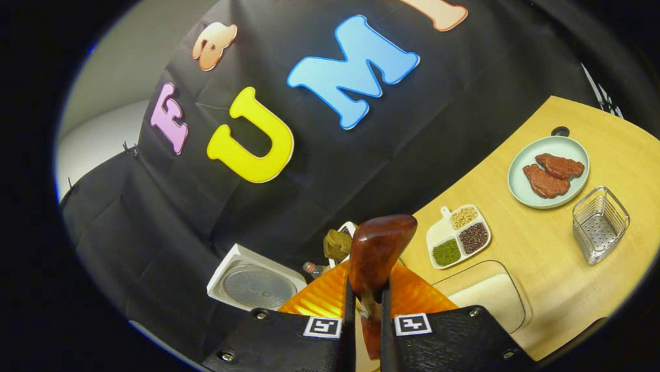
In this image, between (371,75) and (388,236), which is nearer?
(388,236)

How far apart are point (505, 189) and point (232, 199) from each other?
933 millimetres

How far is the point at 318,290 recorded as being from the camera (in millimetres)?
102

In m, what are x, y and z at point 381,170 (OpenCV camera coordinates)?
(0.170, -0.057, 0.677)

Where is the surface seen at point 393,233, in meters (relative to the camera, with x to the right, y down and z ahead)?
(0.026, 0.023, 0.082)

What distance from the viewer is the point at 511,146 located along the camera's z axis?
0.411 meters

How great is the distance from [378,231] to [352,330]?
5.4cm

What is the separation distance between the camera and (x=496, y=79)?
42.1 cm

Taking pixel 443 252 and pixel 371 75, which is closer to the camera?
pixel 443 252

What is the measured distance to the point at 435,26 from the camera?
1.314ft

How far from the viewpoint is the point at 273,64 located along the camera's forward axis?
57.2cm

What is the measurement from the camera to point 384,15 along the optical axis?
0.428 metres

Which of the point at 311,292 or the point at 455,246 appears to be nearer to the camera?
the point at 311,292

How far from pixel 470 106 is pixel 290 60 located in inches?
24.20

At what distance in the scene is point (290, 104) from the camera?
2.061 ft

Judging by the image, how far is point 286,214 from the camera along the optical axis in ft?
2.660

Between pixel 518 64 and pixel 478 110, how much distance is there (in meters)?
0.276
